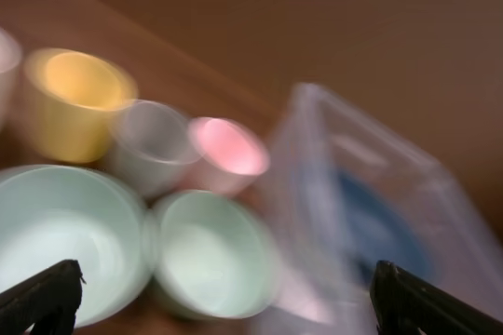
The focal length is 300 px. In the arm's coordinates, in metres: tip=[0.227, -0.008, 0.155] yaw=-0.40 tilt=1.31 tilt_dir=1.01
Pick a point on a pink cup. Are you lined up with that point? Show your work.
Pink cup: at (234, 162)
Going straight down, the gripper lands: below the picture
Gap right in the picture ≈ 0.066 m
Gap up in the picture ≈ 0.184 m
Picture right, in the arm's axes = (cos(yaw), sin(yaw)) = (cos(-0.40), sin(-0.40)) = (0.921, -0.389)
Picture up, in the arm's axes = (-sin(yaw), cos(yaw)) = (0.389, 0.921)
Move = gap right × picture right + gap up × picture up = 0.066 × (0.921, -0.389) + 0.184 × (0.389, 0.921) = (0.132, 0.144) m
Target = tip + move = (0.227, -0.008) + (0.132, 0.144) = (0.359, 0.136) m
Distance to move = √(0.132² + 0.144²) = 0.195 m
Lined up (within 0.02 m)? 0.195 ≥ 0.02, so no
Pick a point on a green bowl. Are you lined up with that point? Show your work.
Green bowl: at (213, 254)
Going straight down, the gripper lands: below the picture
Gap right in the picture ≈ 0.083 m
Gap up in the picture ≈ 0.118 m
Picture right, in the arm's axes = (cos(yaw), sin(yaw)) = (cos(-0.40), sin(-0.40)) = (0.921, -0.389)
Picture up, in the arm's axes = (-sin(yaw), cos(yaw)) = (0.389, 0.921)
Move = gap right × picture right + gap up × picture up = 0.083 × (0.921, -0.389) + 0.118 × (0.389, 0.921) = (0.122, 0.076) m
Target = tip + move = (0.227, -0.008) + (0.122, 0.076) = (0.349, 0.068) m
Distance to move = √(0.122² + 0.076²) = 0.144 m
Lined up (within 0.02 m)? 0.144 ≥ 0.02, so no
